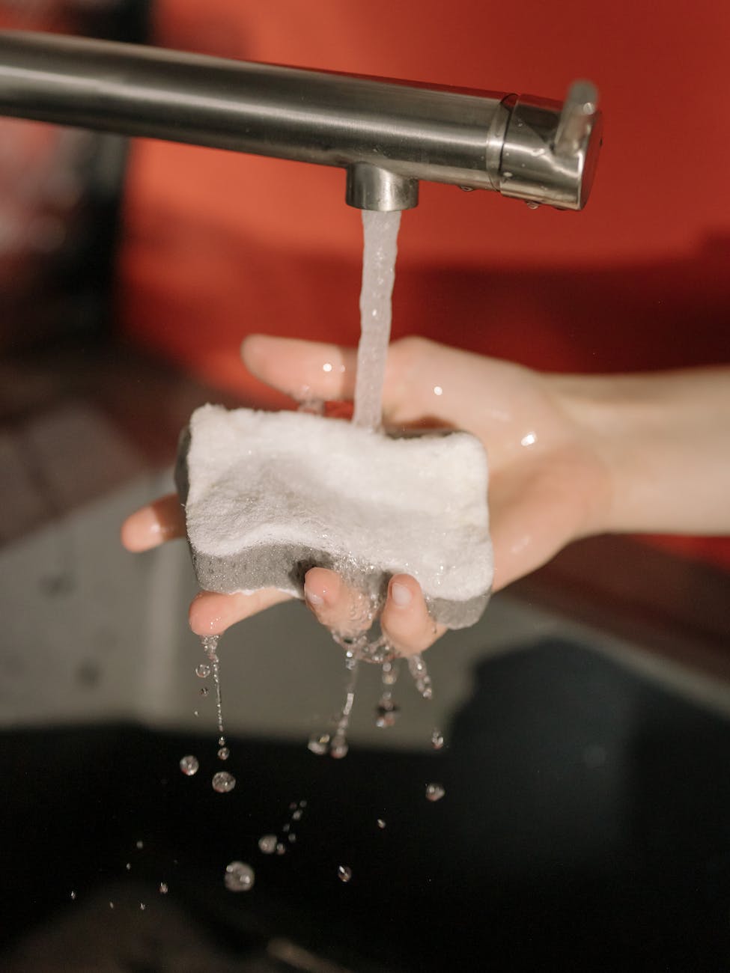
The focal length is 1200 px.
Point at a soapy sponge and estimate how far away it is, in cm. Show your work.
Location: (334, 508)
Endpoints: (176, 479), (489, 537)
Apparent span = √((489 − 176)² + (537 − 479)²) = 318 px
Physical span ≈ 11.5 cm
Distance = focal length × physical span ÷ apparent span = 1200 × 11.5 ÷ 318 = 43.4 cm
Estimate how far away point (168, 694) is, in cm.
61.1
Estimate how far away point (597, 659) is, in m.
0.57
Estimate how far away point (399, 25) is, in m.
0.52
